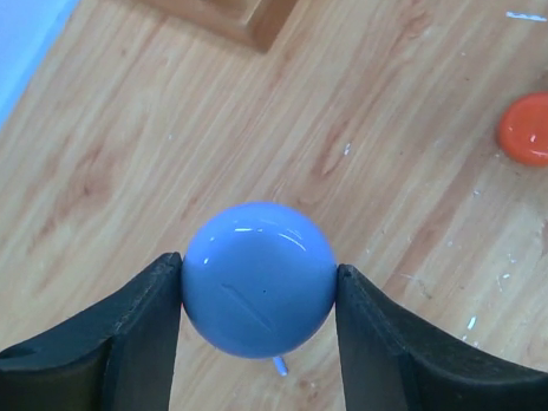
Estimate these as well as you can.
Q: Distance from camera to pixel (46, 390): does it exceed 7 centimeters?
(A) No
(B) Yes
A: A
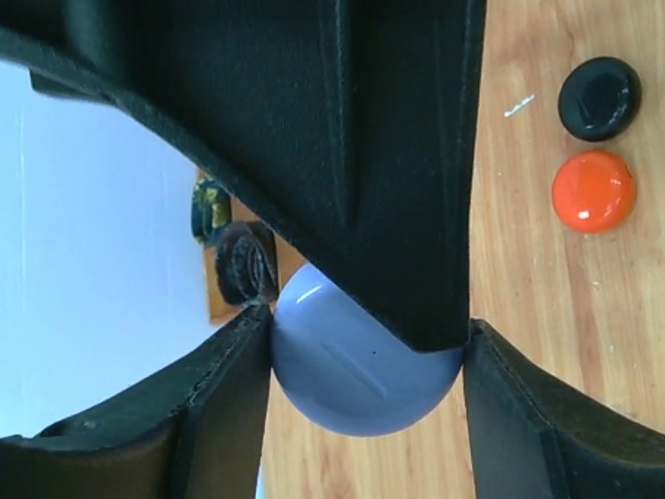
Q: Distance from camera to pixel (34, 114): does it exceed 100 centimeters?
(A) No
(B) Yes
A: A
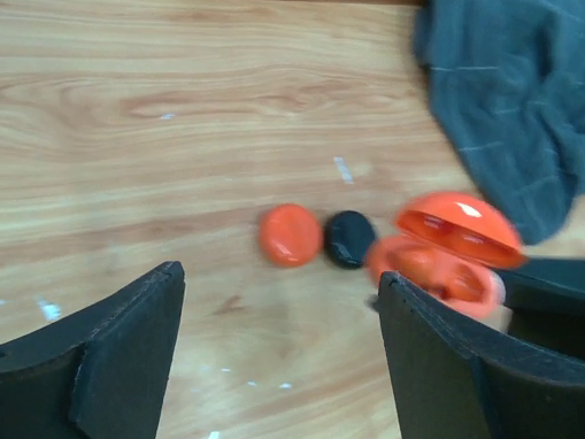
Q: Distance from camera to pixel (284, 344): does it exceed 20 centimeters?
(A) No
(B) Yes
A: B
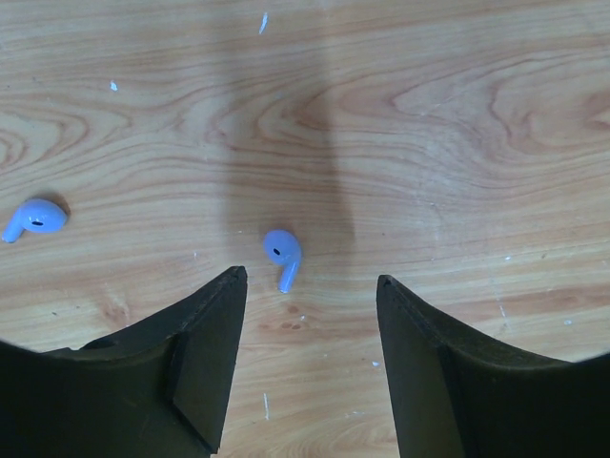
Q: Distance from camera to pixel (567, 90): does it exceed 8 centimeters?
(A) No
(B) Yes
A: B
